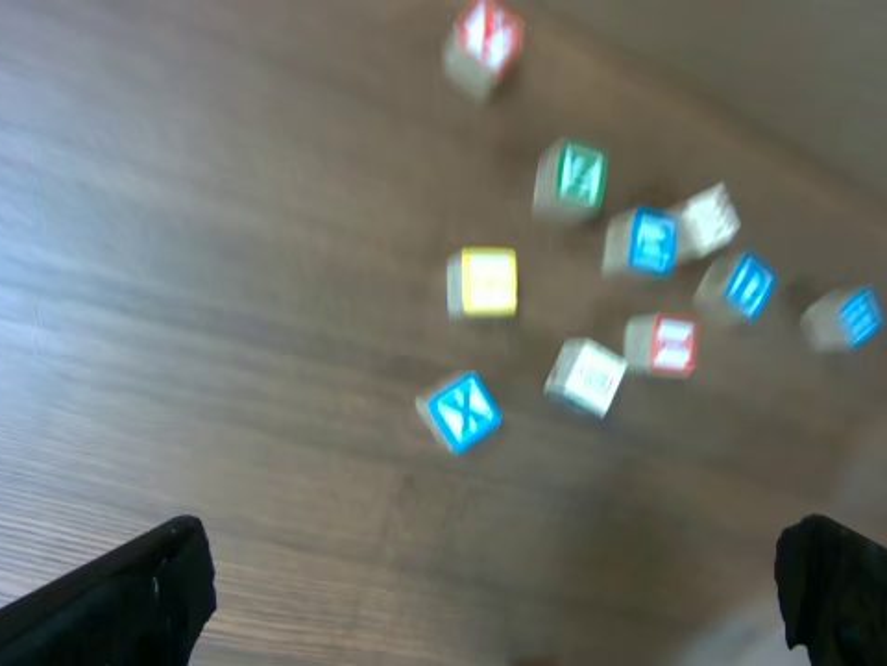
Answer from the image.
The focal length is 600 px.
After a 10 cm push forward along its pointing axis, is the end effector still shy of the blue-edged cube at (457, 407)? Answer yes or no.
yes
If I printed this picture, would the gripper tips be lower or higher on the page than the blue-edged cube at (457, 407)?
lower
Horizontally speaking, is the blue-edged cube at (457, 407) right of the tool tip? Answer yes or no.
no
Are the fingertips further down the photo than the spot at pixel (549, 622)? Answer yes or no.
no
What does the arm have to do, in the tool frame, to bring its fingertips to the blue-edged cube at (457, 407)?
2.4 cm to the left, 9.8 cm down, 19.0 cm forward
